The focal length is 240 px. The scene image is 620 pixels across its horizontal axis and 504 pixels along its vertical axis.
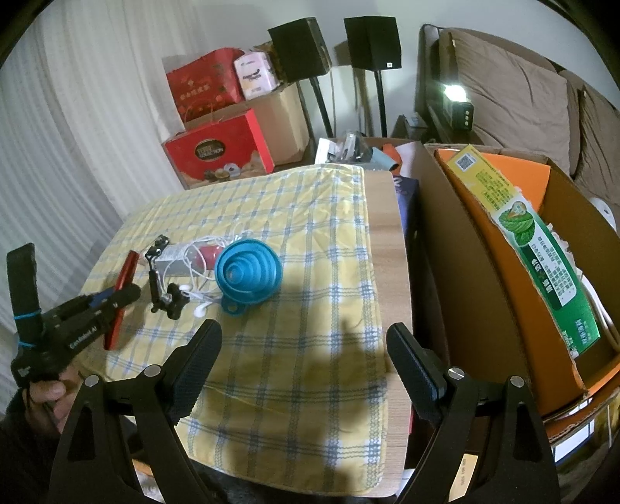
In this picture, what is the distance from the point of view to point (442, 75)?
57.6 centimetres

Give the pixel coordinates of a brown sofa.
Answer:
(515, 96)

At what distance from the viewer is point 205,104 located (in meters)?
0.614

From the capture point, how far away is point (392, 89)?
0.802 m

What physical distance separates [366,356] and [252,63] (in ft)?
2.697

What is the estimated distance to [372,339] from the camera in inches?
7.04

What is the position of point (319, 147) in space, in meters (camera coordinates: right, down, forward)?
(0.047, -0.342, 0.685)

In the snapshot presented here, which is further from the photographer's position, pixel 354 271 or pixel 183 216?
pixel 183 216

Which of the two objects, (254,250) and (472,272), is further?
(254,250)

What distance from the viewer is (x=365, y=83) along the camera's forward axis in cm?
81.4

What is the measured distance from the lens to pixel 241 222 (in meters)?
0.321

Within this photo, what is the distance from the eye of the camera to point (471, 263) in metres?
0.165

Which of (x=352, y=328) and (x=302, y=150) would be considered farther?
(x=302, y=150)

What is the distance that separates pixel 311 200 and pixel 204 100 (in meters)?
0.620

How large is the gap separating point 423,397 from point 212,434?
168 mm

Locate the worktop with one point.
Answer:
(390, 239)

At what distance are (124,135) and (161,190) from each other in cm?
21.7

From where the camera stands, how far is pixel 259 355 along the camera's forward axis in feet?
0.624

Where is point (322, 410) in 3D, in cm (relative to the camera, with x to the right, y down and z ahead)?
(1.3, 11.1, 14.8)
